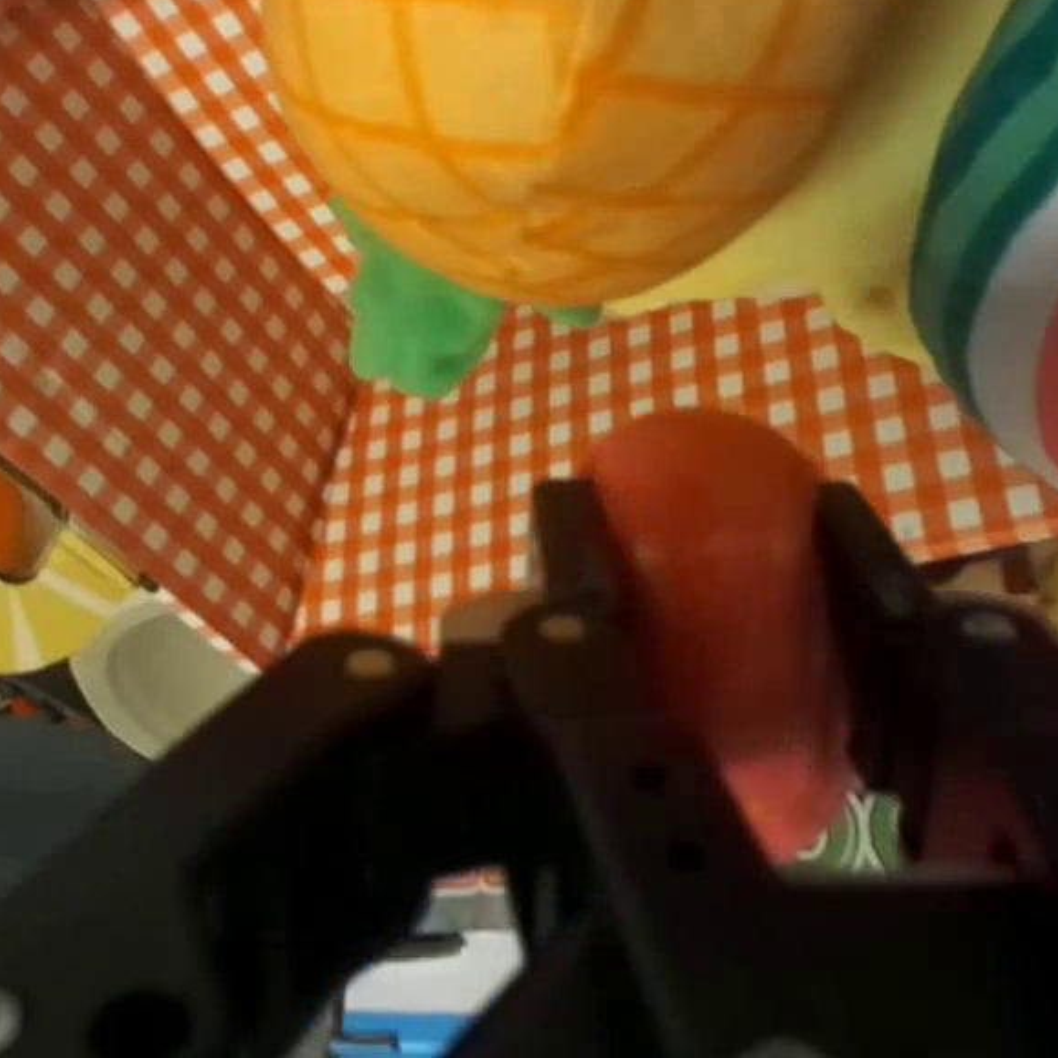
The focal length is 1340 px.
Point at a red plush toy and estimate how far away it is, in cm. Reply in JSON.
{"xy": [715, 527], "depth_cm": 15.3}
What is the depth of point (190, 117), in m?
0.320
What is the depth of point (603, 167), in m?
0.172
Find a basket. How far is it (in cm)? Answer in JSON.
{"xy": [28, 273], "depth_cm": 28.8}
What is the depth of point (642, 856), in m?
0.089
